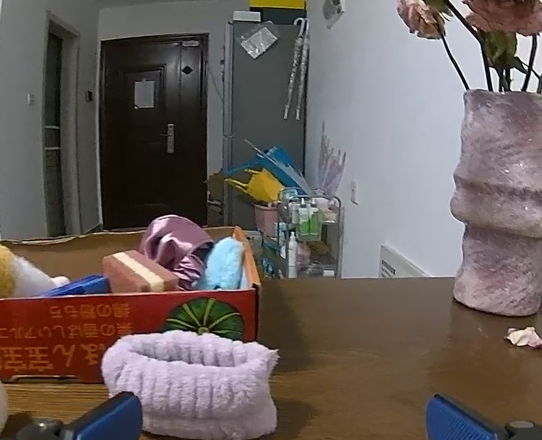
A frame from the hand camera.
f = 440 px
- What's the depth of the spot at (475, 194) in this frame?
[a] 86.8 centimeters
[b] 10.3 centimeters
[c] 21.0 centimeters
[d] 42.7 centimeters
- d
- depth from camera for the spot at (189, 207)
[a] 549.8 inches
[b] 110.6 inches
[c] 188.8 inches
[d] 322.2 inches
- c
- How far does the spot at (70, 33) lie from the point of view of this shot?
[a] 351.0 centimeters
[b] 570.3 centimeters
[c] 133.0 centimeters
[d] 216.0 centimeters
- a
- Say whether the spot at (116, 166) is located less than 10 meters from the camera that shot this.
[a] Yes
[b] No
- a
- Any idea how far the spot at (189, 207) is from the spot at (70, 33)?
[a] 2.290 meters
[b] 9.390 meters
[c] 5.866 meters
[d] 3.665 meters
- a
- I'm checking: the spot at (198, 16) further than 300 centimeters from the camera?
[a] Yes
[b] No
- a
